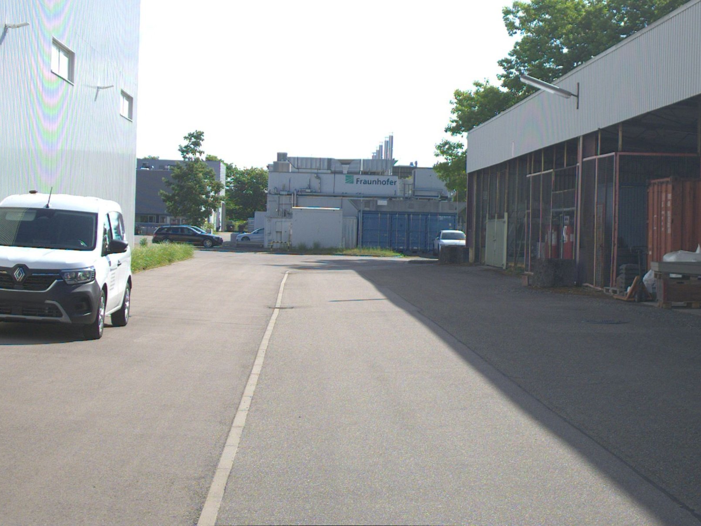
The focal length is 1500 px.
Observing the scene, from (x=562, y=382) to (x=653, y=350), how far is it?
4055 millimetres

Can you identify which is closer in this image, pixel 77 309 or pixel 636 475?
pixel 636 475

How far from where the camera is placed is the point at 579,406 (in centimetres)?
1290

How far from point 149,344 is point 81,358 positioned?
7.22ft

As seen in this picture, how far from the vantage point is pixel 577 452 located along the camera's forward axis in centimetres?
1029

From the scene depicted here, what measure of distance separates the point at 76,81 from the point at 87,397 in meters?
32.8

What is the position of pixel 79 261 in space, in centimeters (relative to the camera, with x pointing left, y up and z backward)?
(329, 2, -1821)

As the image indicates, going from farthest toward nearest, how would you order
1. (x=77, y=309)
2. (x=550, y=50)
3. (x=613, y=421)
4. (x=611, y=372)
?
(x=550, y=50)
(x=77, y=309)
(x=611, y=372)
(x=613, y=421)

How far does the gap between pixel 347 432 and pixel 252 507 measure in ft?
9.64

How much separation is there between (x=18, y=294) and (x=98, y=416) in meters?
6.53

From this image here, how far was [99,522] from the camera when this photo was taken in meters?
7.89

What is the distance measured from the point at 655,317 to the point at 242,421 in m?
14.5

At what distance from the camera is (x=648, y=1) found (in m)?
71.0

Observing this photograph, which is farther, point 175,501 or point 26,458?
point 26,458

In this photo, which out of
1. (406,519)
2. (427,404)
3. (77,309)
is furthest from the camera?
(77,309)

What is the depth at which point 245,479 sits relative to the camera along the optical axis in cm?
937

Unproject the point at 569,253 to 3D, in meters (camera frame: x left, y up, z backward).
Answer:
(-6.63, 0.30, -45.59)

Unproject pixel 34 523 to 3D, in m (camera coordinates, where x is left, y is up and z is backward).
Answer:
(1.64, -1.34, -7.75)

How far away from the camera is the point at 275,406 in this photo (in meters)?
13.1

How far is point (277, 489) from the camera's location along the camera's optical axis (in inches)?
354

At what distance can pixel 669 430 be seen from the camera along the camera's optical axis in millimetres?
11355

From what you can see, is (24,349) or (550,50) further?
(550,50)

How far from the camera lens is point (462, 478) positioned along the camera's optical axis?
30.3 feet
